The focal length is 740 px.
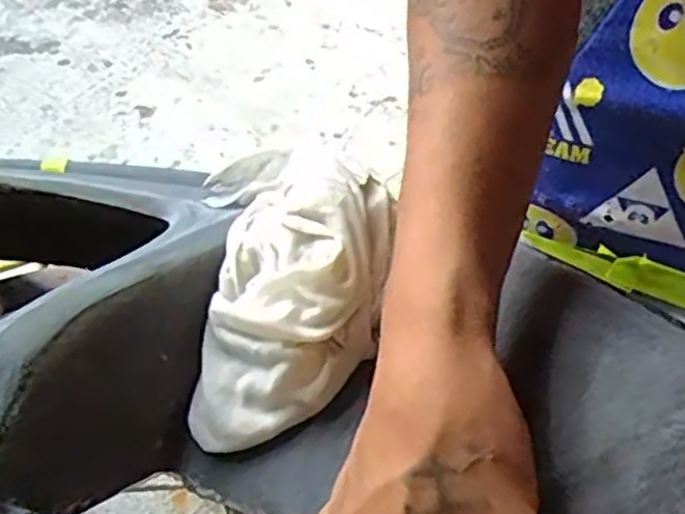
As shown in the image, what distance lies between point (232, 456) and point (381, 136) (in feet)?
4.34

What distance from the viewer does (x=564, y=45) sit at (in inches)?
12.83

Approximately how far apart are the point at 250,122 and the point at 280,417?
1350 mm

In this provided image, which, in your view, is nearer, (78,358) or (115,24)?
(78,358)

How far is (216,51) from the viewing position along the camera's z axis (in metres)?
1.74

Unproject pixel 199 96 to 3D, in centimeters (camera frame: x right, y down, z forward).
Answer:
(-32.1, -35.9, 166.0)

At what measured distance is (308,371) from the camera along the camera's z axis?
32.2cm

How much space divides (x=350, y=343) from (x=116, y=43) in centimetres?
161.6

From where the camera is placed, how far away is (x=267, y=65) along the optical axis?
5.686 ft

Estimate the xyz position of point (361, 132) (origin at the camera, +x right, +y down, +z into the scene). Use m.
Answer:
(0.040, -0.269, 1.592)

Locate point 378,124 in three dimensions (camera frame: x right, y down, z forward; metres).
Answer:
(0.079, -0.287, 1.609)

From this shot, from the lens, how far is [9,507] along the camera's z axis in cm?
27.6

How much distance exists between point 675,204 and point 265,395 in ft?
1.15

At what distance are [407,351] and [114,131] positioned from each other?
147.2 cm

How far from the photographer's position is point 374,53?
1.76 m

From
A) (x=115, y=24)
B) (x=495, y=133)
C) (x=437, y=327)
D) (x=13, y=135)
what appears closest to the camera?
(x=437, y=327)

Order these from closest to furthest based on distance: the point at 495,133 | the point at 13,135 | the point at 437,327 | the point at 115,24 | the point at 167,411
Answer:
the point at 437,327 < the point at 495,133 < the point at 167,411 < the point at 13,135 < the point at 115,24

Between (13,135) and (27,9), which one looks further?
(27,9)

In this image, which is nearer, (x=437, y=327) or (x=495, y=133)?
(x=437, y=327)

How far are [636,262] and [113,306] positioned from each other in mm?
281

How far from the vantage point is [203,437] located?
0.33m

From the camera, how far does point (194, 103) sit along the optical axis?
65.16 inches

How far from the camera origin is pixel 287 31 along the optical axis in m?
1.81
